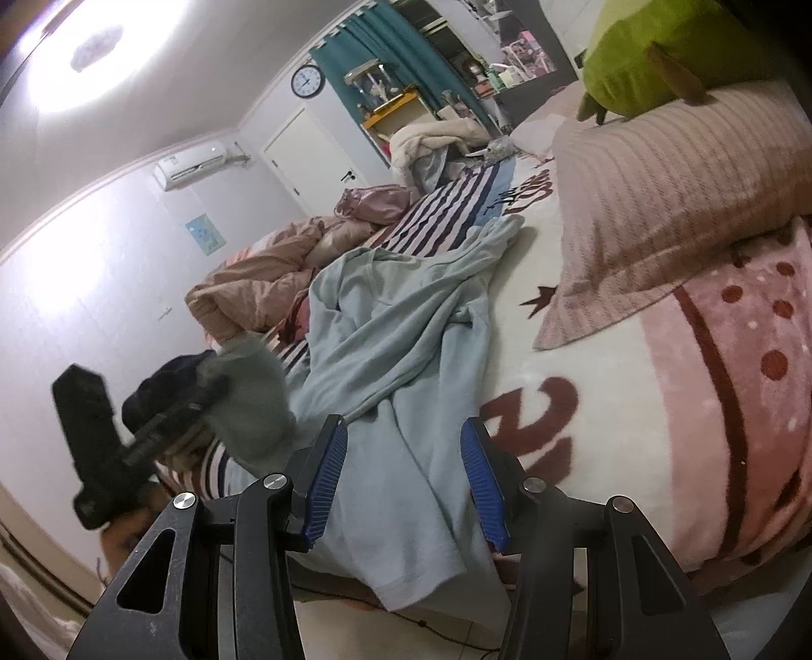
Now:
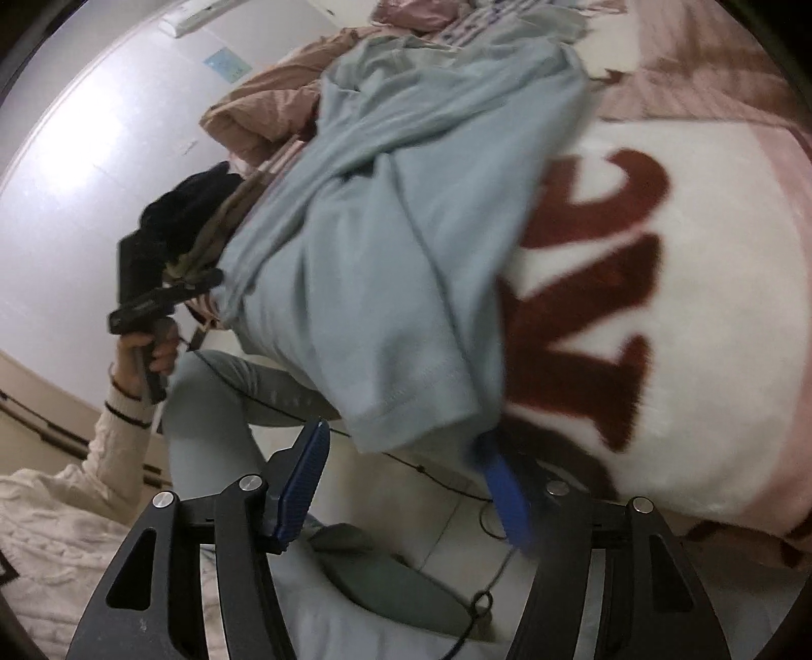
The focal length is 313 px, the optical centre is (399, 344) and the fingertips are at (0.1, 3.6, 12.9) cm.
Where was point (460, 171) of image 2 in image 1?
[441, 411]
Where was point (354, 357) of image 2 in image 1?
[380, 550]
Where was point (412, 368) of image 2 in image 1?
[422, 554]
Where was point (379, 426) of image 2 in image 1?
[401, 591]
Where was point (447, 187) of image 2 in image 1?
[433, 425]
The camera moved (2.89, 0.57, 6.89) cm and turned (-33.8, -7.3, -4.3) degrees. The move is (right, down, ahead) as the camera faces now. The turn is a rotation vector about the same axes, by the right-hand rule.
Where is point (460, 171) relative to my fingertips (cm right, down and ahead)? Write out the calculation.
Same point in image 1: (441, 411)
Lens distortion: too large to triangulate
Estimated depth ≈ 13.1 cm
Right of the camera ≈ 2.9 cm
Down from the camera ≈ -8.3 cm
From the fingertips = (right, down, depth) - fingertips = (2.9, -8.3, 13.1) - (0.1, 3.6, 12.9) = (2.8, -11.9, 0.2) cm
Between the fingers? no
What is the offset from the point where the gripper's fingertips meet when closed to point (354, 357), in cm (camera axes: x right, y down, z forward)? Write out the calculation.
Same point in image 1: (380, 550)
Lens distortion: too large to triangulate
Estimated depth ≈ 12.9 cm
Right of the camera = (x - centre x) * depth / focal length = (354 - 399) * 12.9 / 313 = -1.9 cm
Down from the camera = (y - centre y) * depth / focal length = (357 - 344) * 12.9 / 313 = 0.5 cm
From the fingertips = (right, down, depth) - fingertips = (-1.9, 0.5, 12.9) - (0.1, 3.6, 12.9) = (-2.0, -3.1, 0.0) cm
Between the fingers? no
